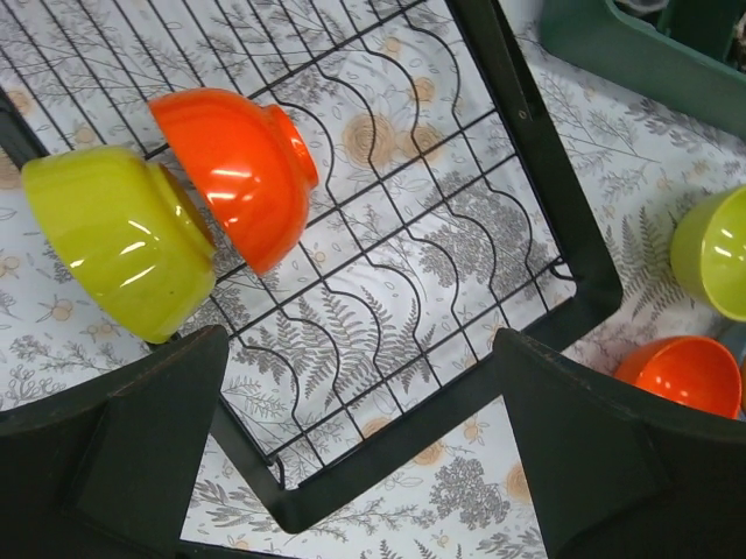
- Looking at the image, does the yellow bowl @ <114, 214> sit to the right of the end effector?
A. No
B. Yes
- A
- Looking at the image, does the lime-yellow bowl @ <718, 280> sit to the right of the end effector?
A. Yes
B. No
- A
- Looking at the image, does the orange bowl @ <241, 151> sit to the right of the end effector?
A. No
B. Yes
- A
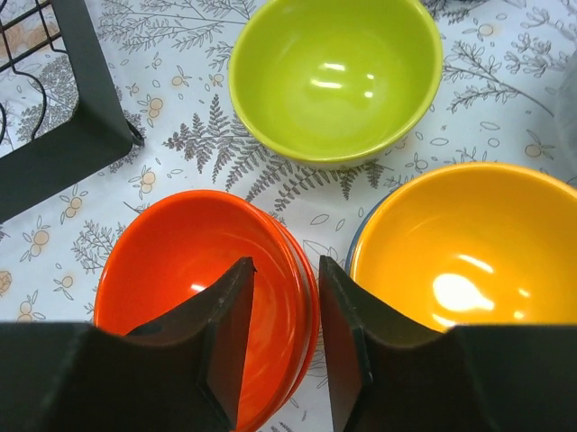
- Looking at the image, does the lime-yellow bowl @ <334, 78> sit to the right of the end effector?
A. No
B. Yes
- B
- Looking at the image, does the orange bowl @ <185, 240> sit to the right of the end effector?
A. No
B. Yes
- A
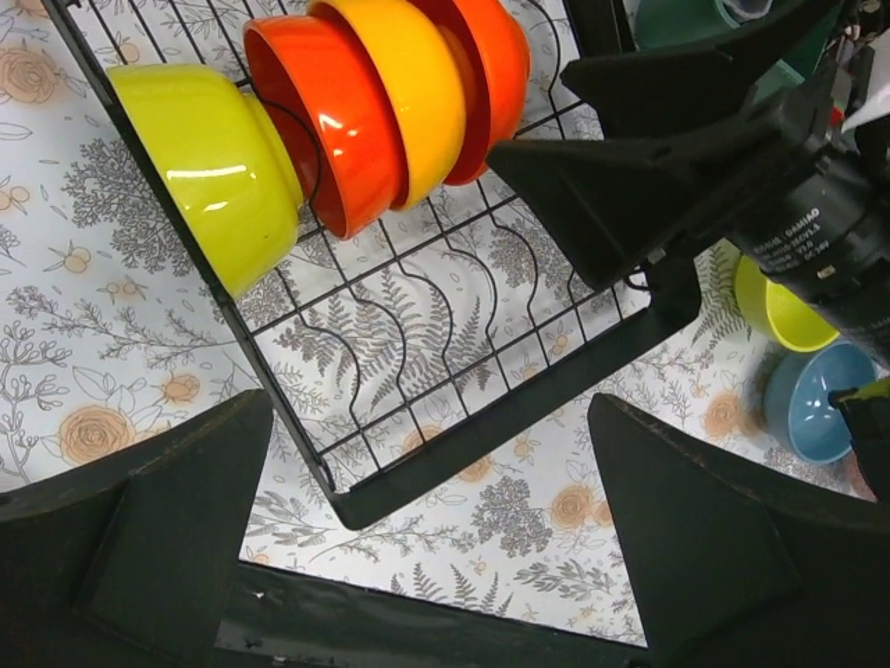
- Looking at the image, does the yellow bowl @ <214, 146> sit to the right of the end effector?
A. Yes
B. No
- B
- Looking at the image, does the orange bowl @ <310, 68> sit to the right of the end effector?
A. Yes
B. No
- B
